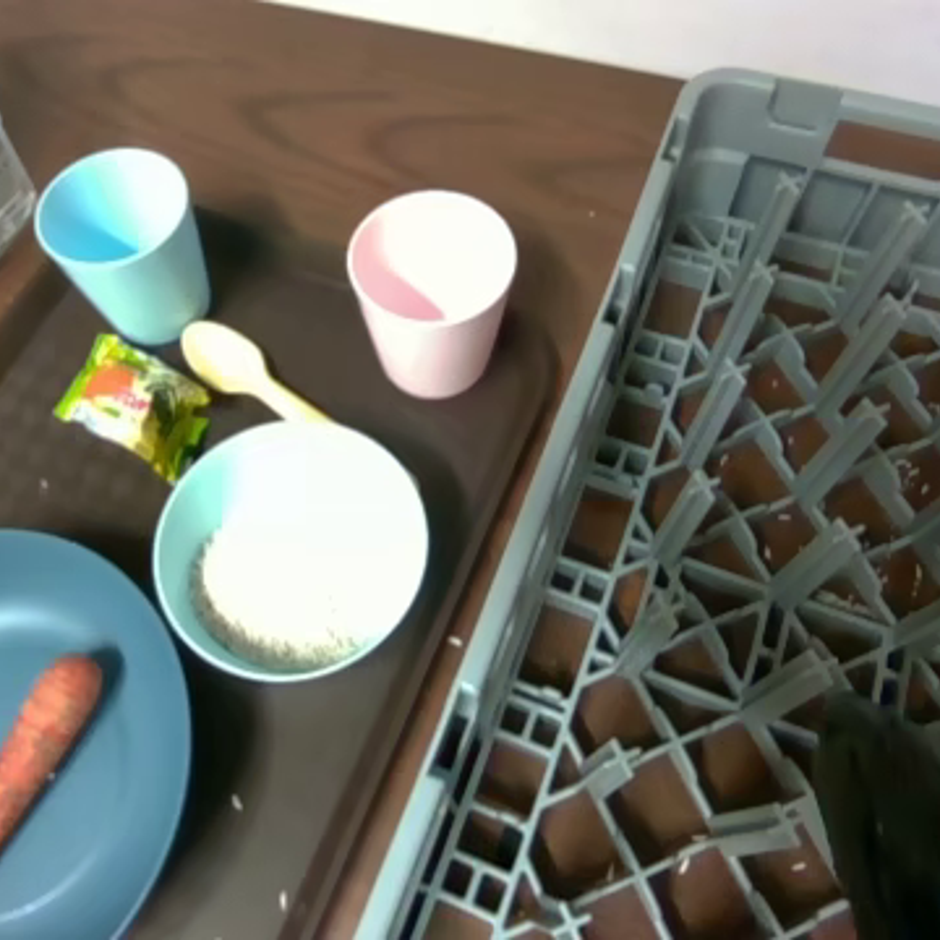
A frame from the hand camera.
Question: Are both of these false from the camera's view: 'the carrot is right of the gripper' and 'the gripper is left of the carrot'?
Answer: yes

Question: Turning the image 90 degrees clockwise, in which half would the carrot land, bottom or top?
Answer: top

